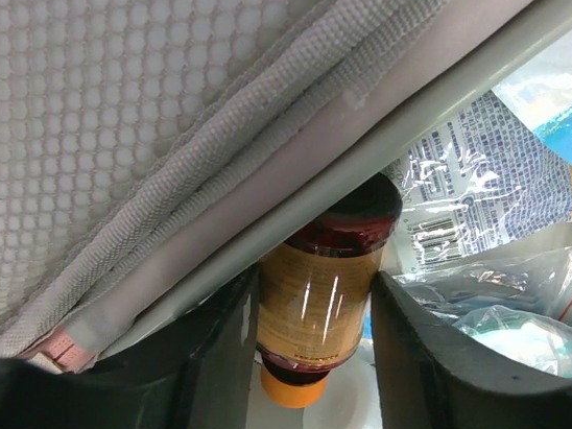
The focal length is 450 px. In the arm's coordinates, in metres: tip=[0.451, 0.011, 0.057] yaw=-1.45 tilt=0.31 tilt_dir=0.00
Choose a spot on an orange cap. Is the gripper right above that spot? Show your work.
Orange cap: pixel (292, 397)
Spot straight below the gripper: (311, 282)
Offset right in the picture ≈ -0.006 m
Offset up in the picture ≈ -0.041 m
Picture right, in the arm's axes = (cos(yaw), sin(yaw)) = (cos(-1.45), sin(-1.45)) = (0.121, -0.993)
Picture up, in the arm's axes = (-sin(yaw), cos(yaw)) = (0.993, 0.121)
Move = offset right × picture right + offset up × picture up = -0.006 × (0.121, -0.993) + (-0.041) × (0.993, 0.121) = (-0.041, 0.001) m
Target = tip + move = (0.451, 0.011) + (-0.041, 0.001) = (0.410, 0.012) m
Distance to move = √((-0.041)² + 0.001²) = 0.041 m
Lined up (within 0.02 m)? 0.041 ≥ 0.02, so no
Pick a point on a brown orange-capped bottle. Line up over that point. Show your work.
Brown orange-capped bottle: pixel (320, 268)
Spot straight below the gripper: (311, 282)
Offset right in the picture ≈ 0.002 m
Offset up in the picture ≈ 0.019 m
Picture right, in the arm's axes = (cos(yaw), sin(yaw)) = (cos(-1.45), sin(-1.45)) = (0.121, -0.993)
Picture up, in the arm's axes = (-sin(yaw), cos(yaw)) = (0.993, 0.121)
Move = offset right × picture right + offset up × picture up = 0.002 × (0.121, -0.993) + 0.019 × (0.993, 0.121) = (0.019, 0.000) m
Target = tip + move = (0.451, 0.011) + (0.019, 0.000) = (0.470, 0.011) m
Distance to move = √(0.019² + 0.000²) = 0.019 m
Already lined up (within 0.02 m)? 0.019 < 0.02, so yes
